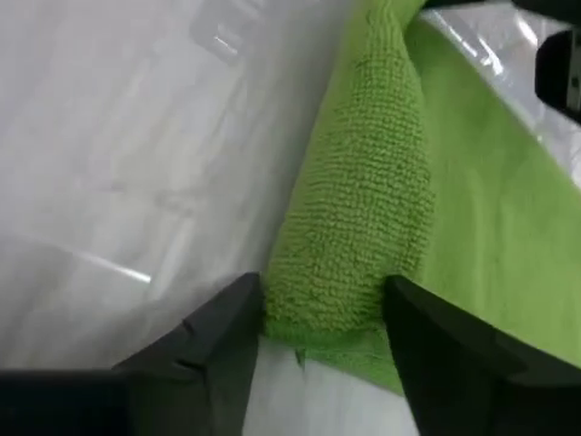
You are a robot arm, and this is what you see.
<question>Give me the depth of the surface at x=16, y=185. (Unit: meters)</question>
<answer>That's 0.085 meters.</answer>
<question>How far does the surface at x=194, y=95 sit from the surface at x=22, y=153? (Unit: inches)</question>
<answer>They're about 1.9 inches apart.</answer>
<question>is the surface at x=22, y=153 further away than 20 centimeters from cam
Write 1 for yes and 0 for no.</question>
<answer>0</answer>
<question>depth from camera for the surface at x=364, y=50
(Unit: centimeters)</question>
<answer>Maybe 11.7 centimeters.</answer>
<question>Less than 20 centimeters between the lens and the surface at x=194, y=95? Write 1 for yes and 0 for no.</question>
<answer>1</answer>
